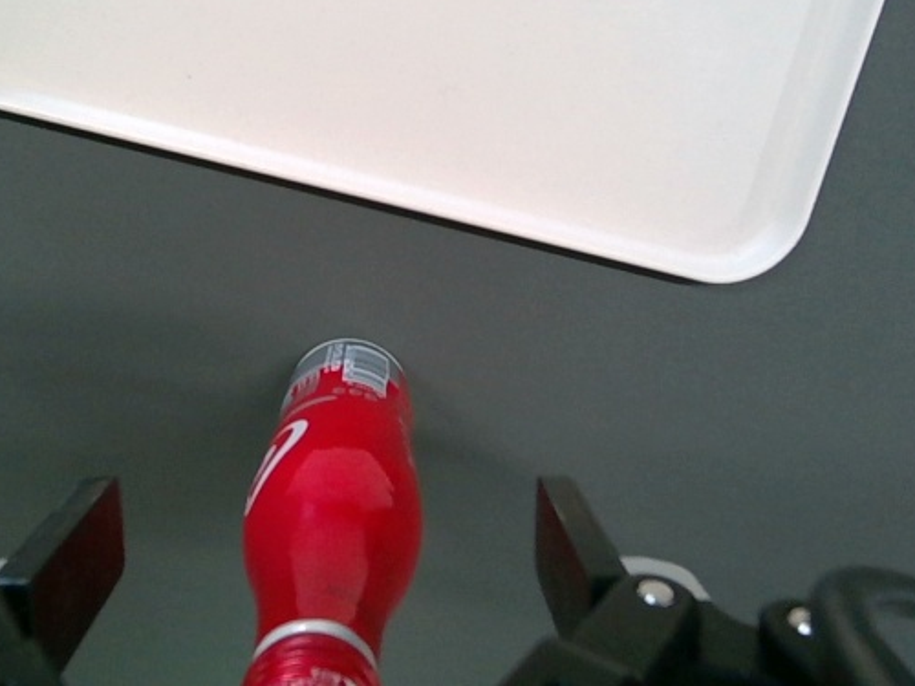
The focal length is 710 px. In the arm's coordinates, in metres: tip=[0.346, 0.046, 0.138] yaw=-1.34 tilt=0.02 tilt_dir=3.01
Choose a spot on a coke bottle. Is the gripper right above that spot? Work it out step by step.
Coke bottle: at (330, 513)
Where the gripper would land: (347, 321)
Error right in the image ≈ 0.000 m
Error up in the image ≈ -0.022 m
Image right, in the arm's axes = (cos(yaw), sin(yaw)) = (cos(-1.34), sin(-1.34)) = (0.229, -0.973)
Image up, in the arm's axes = (-sin(yaw), cos(yaw)) = (0.973, 0.229)
Move = error right × image right + error up × image up = 0.000 × (0.229, -0.973) + (-0.022) × (0.973, 0.229) = (-0.021, -0.005) m
New position = tip + move = (0.346, 0.046) + (-0.021, -0.005) = (0.325, 0.041) m
Length of the move = √((-0.021)² + (-0.005)²) = 0.022 m
Lined up (within 0.02 m)? 0.022 ≥ 0.02, so no
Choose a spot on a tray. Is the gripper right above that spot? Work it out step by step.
Tray: at (376, 10)
Where the gripper would land: (347, 321)
Error right in the image ≈ 0.014 m
Error up in the image ≈ 0.127 m
Image right, in the arm's axes = (cos(yaw), sin(yaw)) = (cos(-1.34), sin(-1.34)) = (0.229, -0.973)
Image up, in the arm's axes = (-sin(yaw), cos(yaw)) = (0.973, 0.229)
Move = error right × image right + error up × image up = 0.014 × (0.229, -0.973) + 0.127 × (0.973, 0.229) = (0.127, 0.015) m
New position = tip + move = (0.346, 0.046) + (0.127, 0.015) = (0.473, 0.061) m
Length of the move = √(0.127² + 0.015²) = 0.128 m
Lined up (within 0.02 m)? 0.128 ≥ 0.02, so no
